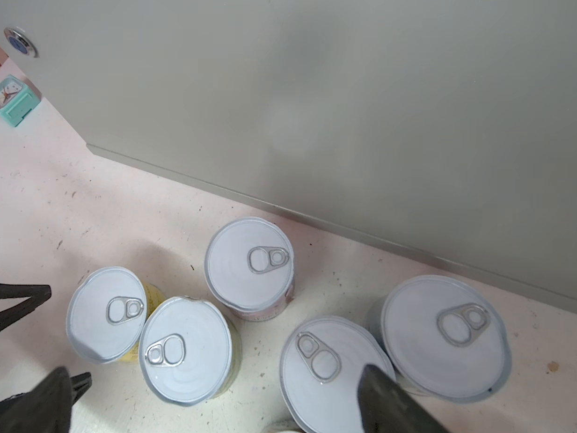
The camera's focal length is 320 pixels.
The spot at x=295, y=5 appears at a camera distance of 14 cm.
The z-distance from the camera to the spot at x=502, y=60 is 14 cm.
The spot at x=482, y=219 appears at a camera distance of 24 cm.
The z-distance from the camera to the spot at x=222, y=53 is 17 cm.
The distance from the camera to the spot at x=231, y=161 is 28 cm.
